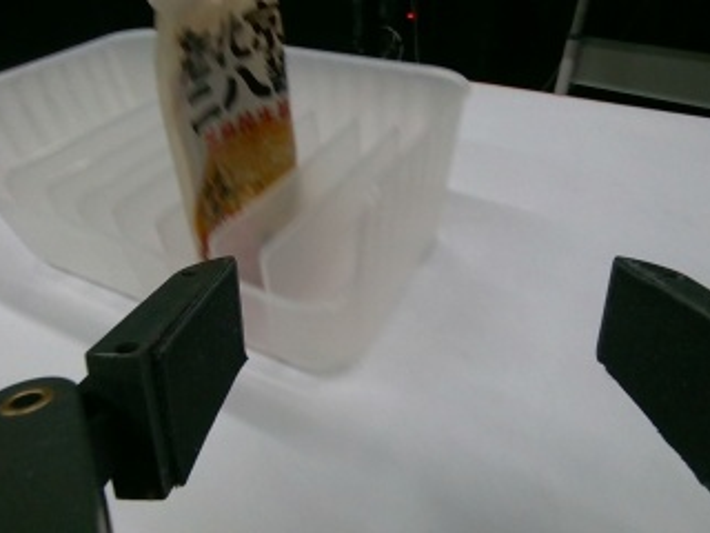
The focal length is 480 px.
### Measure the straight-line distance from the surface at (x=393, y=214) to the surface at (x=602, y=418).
roughly 12.0 centimetres

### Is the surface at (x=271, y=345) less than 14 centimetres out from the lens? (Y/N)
N

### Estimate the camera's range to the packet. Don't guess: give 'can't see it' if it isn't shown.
roughly 19.7 centimetres

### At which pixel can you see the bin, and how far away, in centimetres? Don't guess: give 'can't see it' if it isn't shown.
(x=376, y=256), 18.2 centimetres

